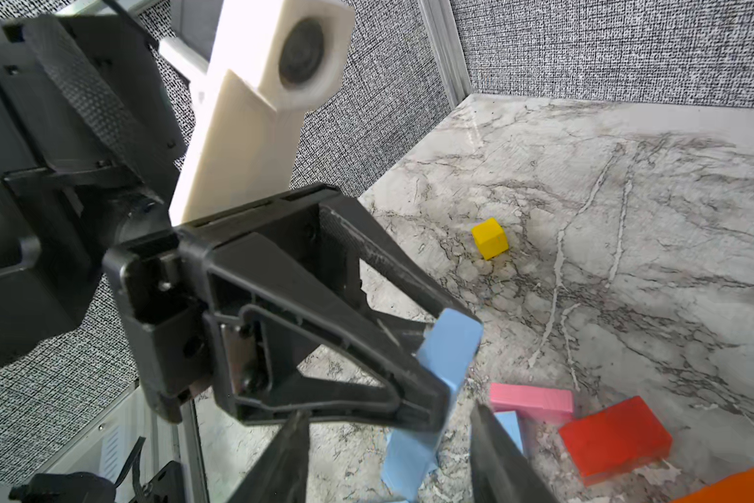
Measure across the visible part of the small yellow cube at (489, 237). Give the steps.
True size ≈ 4.1 cm
Edge pixels: (482, 222), (498, 254)
Apparent size = √((498 - 482)² + (254 - 222)²) = 36 px
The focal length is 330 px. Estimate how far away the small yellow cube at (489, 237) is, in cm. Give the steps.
Depth = focal length · true size / apparent size = 330 · 4.1 / 36 = 37.6 cm
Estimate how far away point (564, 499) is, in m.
0.237
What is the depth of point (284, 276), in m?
0.105
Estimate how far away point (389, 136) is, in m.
0.725
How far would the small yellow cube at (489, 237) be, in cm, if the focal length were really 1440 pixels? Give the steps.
Depth = focal length · true size / apparent size = 1440 · 4.1 / 36 = 164.0 cm
